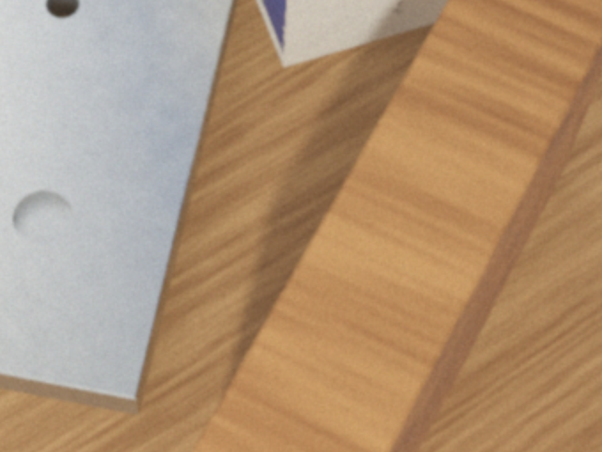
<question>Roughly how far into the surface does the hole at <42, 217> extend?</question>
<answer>About 0.5 cm</answer>
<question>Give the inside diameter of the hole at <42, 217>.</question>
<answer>About 1.8 cm</answer>
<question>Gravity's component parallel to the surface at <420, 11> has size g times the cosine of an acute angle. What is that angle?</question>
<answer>About 0 degrees</answer>
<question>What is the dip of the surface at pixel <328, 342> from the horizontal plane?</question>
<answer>About 0 degrees</answer>
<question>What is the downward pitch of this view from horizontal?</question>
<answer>About 64 degrees</answer>
